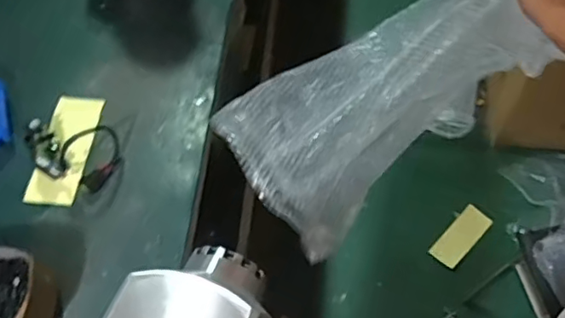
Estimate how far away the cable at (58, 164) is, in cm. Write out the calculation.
Edges: (26, 145), (120, 145)
Real size ≈ 14.1 cm
Size in the image = 120 - 26 = 94 px
Focal length ≈ 580 px
Depth = focal length * real size / size in the image = 580 * 14.1 / 94 = 87.0 cm
